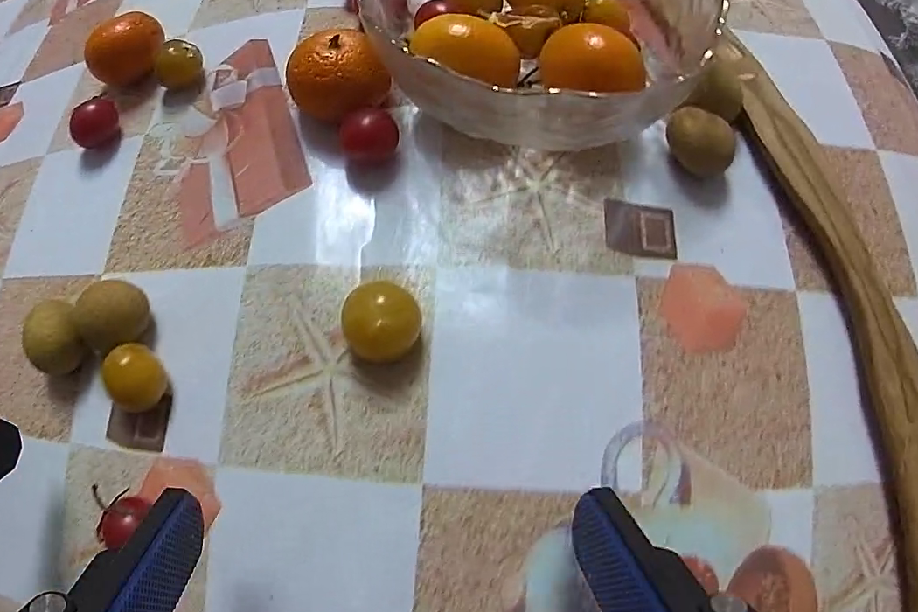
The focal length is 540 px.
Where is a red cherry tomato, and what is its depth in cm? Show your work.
Pixel: (366, 133)
Edges: (339, 136), (399, 136)
Apparent size = 399 - 339 = 60 px
Physical size ~ 2.0 cm
Depth = focal length * physical size / apparent size = 540 * 2.0 / 60 = 18.0 cm
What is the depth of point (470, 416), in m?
0.151
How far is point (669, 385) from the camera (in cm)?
14.4
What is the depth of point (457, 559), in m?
0.141
